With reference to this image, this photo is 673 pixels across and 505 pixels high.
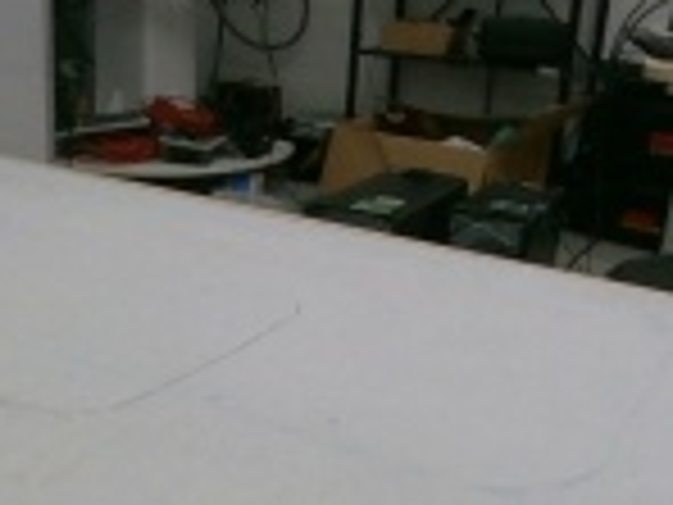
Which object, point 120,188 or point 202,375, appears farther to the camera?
point 120,188

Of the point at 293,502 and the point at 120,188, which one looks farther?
the point at 120,188

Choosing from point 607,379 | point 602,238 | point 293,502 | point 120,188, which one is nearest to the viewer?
point 293,502

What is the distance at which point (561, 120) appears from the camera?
2.74m

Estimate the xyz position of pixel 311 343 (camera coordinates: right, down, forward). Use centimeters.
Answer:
(-0.9, 3.3, 35.9)

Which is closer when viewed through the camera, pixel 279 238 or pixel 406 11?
pixel 279 238

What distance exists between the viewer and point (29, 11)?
2.48 m

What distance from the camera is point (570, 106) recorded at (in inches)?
107.90

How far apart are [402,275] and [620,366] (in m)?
0.11

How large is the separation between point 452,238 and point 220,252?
140.3 cm

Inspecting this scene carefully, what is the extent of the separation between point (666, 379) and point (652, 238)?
8.246 ft

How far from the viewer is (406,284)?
42.9cm

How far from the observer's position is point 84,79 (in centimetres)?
294.9

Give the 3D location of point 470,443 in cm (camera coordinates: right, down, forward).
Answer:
(3.9, 5.7, 29.2)

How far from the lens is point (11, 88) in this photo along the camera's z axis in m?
2.48

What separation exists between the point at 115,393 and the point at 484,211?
5.125ft

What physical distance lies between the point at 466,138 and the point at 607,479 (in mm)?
2578

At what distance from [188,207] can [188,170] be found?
2.42m

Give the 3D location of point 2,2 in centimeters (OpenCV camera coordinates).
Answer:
(-81.6, -60.7, 241.0)

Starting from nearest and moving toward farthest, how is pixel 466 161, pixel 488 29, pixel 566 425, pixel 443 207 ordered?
pixel 566 425 < pixel 443 207 < pixel 466 161 < pixel 488 29

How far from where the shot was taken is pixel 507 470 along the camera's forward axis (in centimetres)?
27.8

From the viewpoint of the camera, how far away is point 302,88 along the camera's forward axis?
11.400ft

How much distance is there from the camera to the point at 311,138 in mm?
3230
